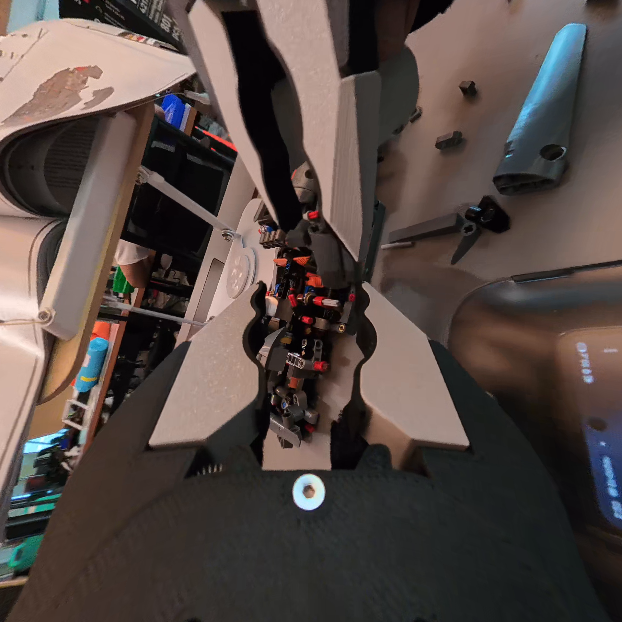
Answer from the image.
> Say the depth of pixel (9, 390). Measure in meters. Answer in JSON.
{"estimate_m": 0.206}
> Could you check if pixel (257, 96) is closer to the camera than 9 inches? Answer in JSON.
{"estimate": true}
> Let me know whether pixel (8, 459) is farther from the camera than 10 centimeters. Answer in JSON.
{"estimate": true}
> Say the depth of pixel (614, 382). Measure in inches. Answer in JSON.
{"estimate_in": 3.3}
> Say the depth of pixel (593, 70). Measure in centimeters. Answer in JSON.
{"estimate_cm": 12.0}
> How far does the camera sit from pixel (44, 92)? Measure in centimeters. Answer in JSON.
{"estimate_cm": 26.2}
